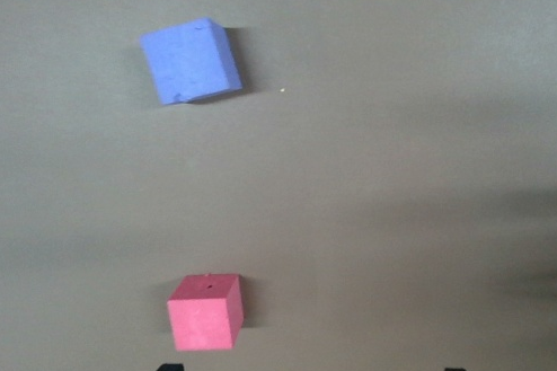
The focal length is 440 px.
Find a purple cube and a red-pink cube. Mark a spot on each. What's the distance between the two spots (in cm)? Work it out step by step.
Purple cube: at (188, 59), depth: about 36.9 cm
Red-pink cube: at (208, 312), depth: about 44.3 cm
Difference in the image plane: about 23.0 cm
Depth difference = 44.3 - 36.9 = 7.4 cm
Total distance = sqrt(difference in the image plane^2 + depth difference^2) = sqrt(23.0^2 + 7.4^2) = 24.2 cm
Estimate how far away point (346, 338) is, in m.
0.521
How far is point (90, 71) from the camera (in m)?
0.424
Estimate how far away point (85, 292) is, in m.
0.497
